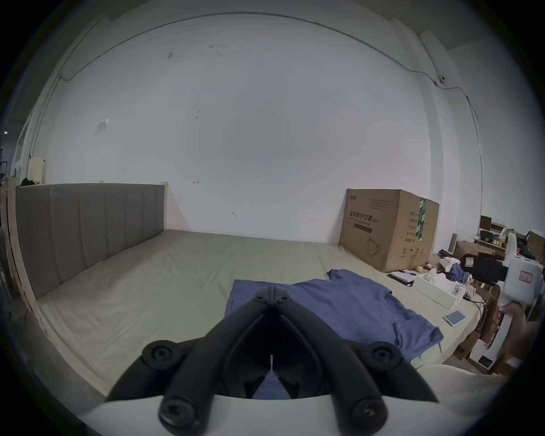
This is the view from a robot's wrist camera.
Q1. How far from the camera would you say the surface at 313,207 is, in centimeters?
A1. around 131.1 centimeters

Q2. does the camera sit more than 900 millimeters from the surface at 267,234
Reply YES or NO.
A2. YES

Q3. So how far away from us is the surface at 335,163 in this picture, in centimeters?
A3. around 126.9 centimeters

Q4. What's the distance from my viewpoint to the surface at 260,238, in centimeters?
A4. around 125.4 centimeters

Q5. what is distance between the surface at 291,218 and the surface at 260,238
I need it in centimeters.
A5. around 30.1 centimeters

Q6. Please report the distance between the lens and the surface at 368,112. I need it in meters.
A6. around 1.214 meters

